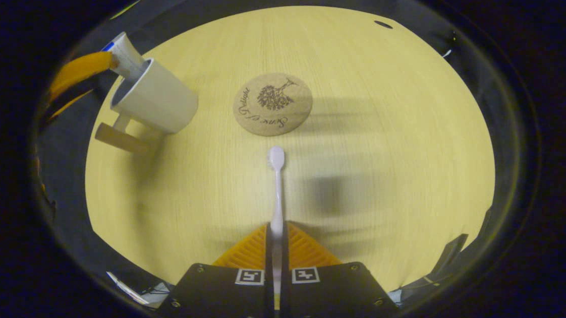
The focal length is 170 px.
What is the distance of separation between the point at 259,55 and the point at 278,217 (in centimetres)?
24.8

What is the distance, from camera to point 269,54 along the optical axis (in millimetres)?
203

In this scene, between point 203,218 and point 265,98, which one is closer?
point 203,218

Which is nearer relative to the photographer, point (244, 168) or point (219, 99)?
point (244, 168)

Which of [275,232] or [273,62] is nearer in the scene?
[275,232]

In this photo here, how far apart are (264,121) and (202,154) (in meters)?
0.077

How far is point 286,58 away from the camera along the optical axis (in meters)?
0.195

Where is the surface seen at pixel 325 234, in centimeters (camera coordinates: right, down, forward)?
(3.9, 7.4, 13.0)

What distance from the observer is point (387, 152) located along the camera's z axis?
14.3 centimetres

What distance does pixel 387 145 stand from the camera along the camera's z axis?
5.70 inches

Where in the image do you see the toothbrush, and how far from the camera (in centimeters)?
(276, 191), 14.1 centimeters

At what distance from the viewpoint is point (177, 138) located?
0.177m

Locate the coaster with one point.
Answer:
[272, 103]

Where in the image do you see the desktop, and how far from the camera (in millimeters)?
(381, 125), 151 millimeters

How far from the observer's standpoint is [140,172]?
0.569 ft

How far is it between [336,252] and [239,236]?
0.092 meters

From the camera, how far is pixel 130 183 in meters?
0.172

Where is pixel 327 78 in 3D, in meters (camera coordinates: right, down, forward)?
(0.055, -0.111, 0.175)

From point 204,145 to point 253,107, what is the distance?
0.232ft

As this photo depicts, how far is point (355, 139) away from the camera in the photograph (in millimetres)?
150
